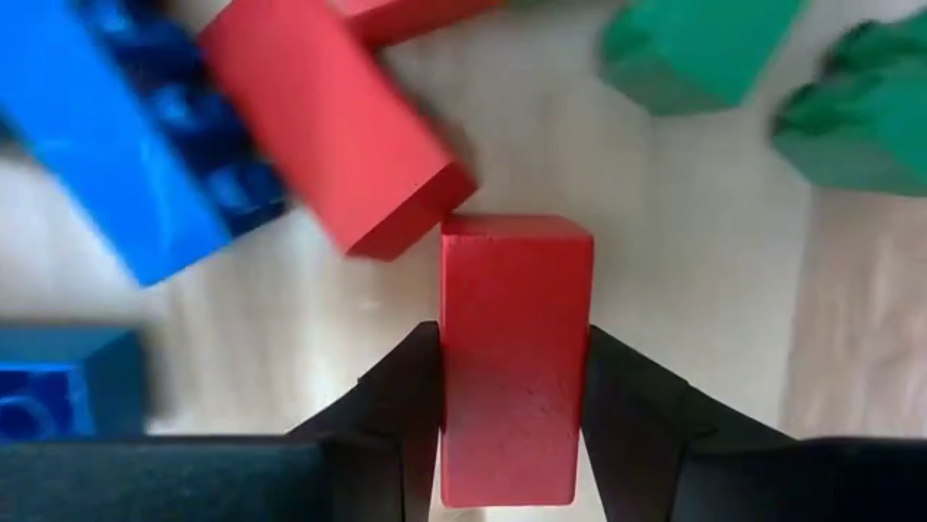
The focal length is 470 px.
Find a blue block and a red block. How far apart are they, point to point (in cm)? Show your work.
Blue block: pixel (113, 109), depth ≈ 7.8 cm
Red block: pixel (516, 258), depth ≈ 8.6 cm
Gap in the image plane ≈ 7.3 cm
Depth gap = 8.6 − 7.8 = 0.8 cm
Straight-line distance = √(gap in the image plane² + depth gap²) = √(7.3² + 0.8²) = 7.3 cm
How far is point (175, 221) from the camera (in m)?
0.08
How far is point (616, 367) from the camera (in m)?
0.08
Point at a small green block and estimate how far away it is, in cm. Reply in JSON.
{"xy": [687, 50], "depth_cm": 8.1}
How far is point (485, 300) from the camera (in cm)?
8.7
